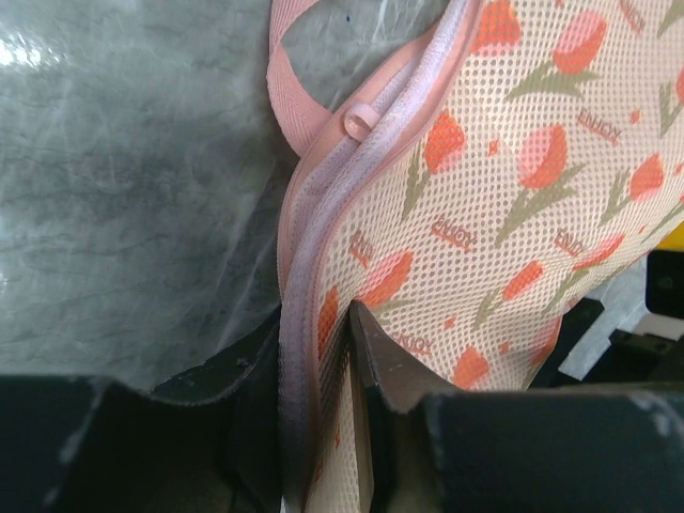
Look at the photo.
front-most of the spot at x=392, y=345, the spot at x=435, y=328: the spot at x=392, y=345
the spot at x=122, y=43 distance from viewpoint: 11.1 centimetres
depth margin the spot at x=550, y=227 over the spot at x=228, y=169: 3.5 centimetres
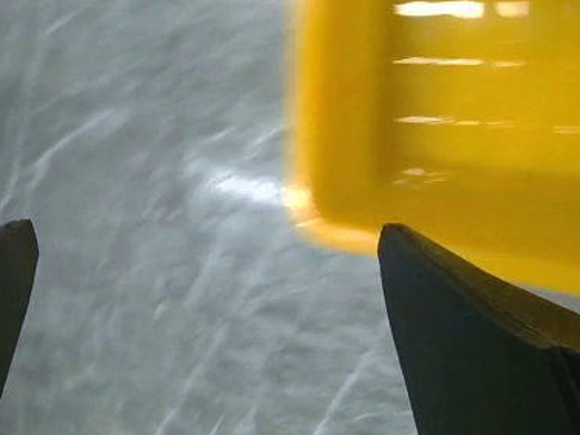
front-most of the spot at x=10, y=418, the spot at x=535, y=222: the spot at x=535, y=222
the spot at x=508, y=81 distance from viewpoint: 26.6 centimetres
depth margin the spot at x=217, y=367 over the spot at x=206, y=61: 5.2 centimetres
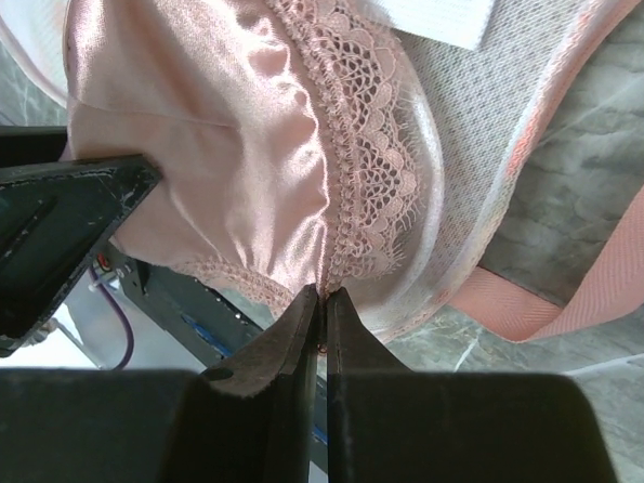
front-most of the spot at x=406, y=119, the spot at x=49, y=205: the spot at x=406, y=119
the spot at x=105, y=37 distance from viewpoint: 12.6 centimetres
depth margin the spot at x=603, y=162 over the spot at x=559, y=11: 2.5 centimetres
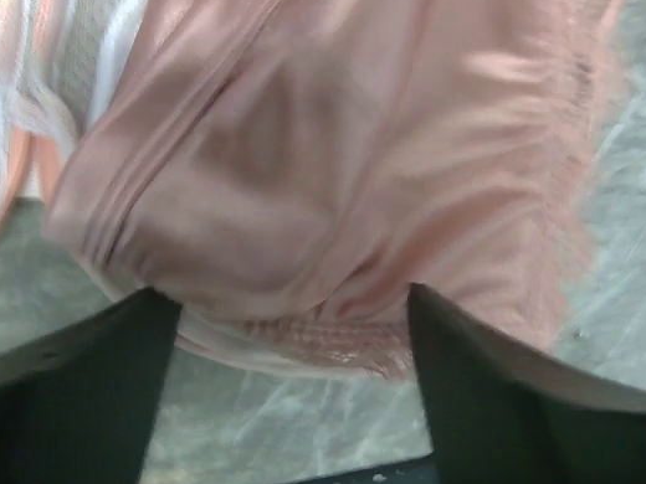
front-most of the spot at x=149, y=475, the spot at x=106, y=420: the spot at x=106, y=420
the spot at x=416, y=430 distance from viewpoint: 26.5 centimetres
